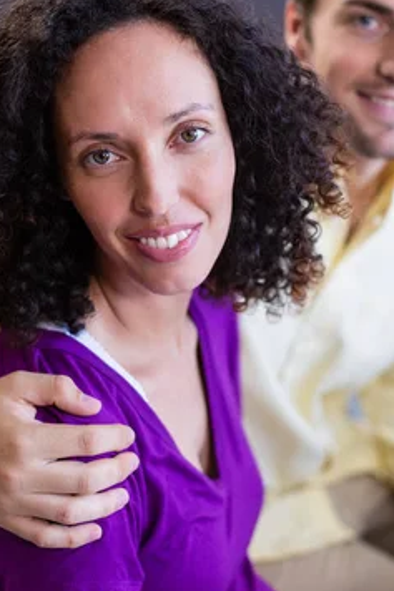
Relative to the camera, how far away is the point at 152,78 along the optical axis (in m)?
0.81

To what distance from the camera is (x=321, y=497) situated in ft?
4.55

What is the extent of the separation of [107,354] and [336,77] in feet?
1.76

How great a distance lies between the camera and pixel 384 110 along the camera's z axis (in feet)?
4.16

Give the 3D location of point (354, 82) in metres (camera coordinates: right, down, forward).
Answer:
(0.16, -0.22, 1.30)

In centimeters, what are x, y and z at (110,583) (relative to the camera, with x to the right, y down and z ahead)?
(-6, 18, 81)

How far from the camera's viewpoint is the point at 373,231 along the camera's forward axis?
52.0 inches

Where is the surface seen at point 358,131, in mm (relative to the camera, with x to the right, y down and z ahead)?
(166, -169, 1292)

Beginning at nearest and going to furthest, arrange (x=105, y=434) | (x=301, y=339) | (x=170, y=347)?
1. (x=105, y=434)
2. (x=170, y=347)
3. (x=301, y=339)

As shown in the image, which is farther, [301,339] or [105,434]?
[301,339]

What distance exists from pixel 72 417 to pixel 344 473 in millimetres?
663

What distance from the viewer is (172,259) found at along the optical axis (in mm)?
859

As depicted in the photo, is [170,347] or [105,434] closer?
[105,434]

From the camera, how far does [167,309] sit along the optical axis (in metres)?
0.95

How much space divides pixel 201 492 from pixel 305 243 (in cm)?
23

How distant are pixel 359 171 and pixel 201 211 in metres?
0.51

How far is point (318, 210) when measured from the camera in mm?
1115

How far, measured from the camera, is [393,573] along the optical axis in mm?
1317

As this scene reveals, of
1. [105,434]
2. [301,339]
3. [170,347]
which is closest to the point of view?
[105,434]

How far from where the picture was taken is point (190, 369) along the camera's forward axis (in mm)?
1020

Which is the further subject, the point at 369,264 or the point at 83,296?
the point at 369,264

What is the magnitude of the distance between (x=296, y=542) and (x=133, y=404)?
518mm

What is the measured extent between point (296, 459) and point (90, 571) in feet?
1.86
